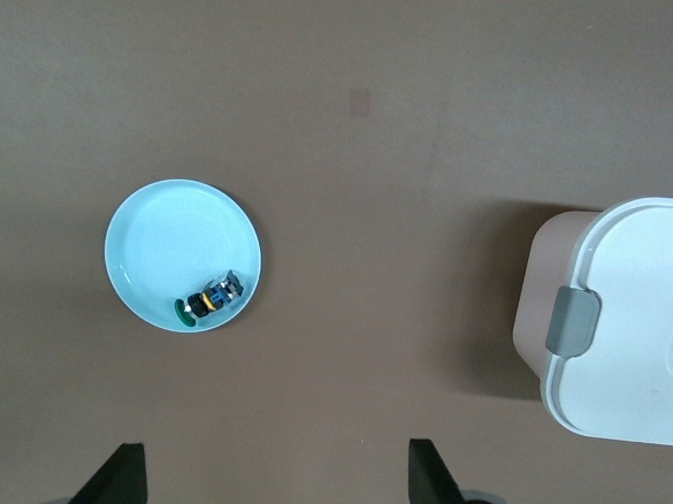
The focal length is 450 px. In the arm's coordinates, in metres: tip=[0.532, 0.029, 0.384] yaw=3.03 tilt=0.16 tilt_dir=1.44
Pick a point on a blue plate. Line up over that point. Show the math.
Blue plate: at (178, 235)
Spot straight below the gripper: (300, 251)
Gap right in the picture ≈ -0.146 m
Gap up in the picture ≈ 0.023 m
Picture right, in the arm's axes = (cos(yaw), sin(yaw)) = (cos(3.03), sin(3.03)) = (-0.994, 0.111)
Picture up, in the arm's axes = (-sin(yaw), cos(yaw)) = (-0.111, -0.994)
Move = gap right · picture right + gap up · picture up = -0.146 · (-0.994, 0.111) + 0.023 · (-0.111, -0.994) = (0.143, -0.039) m
New position = tip + move = (0.532, 0.029) + (0.143, -0.039) = (0.675, -0.010) m
Length of the move = √(0.143² + (-0.039)²) = 0.148 m
Lined up to begin with (within 0.02 m)? 0.148 ≥ 0.02, so no
